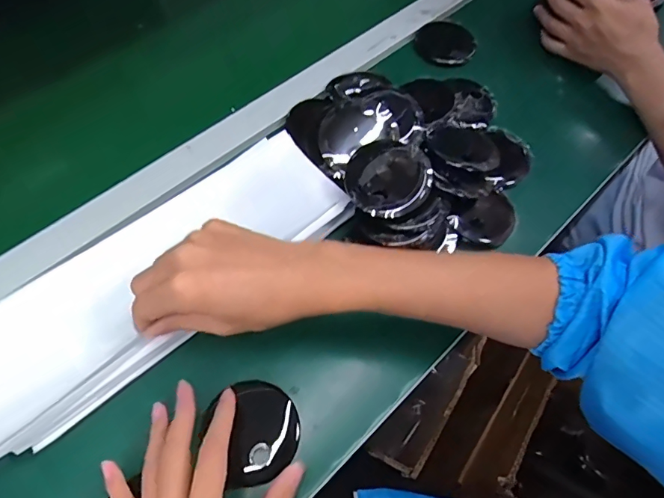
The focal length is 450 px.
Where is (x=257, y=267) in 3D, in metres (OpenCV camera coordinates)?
(-0.051, 0.013, 0.308)

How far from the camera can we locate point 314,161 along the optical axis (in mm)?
474

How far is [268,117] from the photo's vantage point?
1.719 ft

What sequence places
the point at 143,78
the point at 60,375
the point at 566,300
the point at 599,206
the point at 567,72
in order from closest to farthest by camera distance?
the point at 566,300 < the point at 60,375 < the point at 567,72 < the point at 599,206 < the point at 143,78

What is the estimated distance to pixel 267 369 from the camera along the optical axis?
381mm

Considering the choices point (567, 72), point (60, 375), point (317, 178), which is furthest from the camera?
point (567, 72)

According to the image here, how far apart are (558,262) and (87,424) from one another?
0.389 m

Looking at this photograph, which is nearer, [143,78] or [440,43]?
[440,43]

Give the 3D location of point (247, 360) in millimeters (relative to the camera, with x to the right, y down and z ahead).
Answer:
(-71, 95, 381)

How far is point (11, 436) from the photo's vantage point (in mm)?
337

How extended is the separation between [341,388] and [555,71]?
49.6cm

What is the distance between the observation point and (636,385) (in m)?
0.286

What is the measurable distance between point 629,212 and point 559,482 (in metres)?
0.592

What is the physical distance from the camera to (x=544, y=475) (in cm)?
93.3

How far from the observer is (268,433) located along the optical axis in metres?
0.361

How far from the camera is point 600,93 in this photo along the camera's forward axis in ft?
1.925

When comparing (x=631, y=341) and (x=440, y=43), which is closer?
(x=631, y=341)

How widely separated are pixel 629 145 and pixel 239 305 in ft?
1.764

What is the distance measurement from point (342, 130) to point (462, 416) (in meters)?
0.560

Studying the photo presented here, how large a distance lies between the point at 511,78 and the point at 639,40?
0.172 m

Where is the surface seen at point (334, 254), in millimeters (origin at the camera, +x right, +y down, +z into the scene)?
(2, 4, 325)

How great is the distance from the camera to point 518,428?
68.3cm

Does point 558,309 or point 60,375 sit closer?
point 558,309
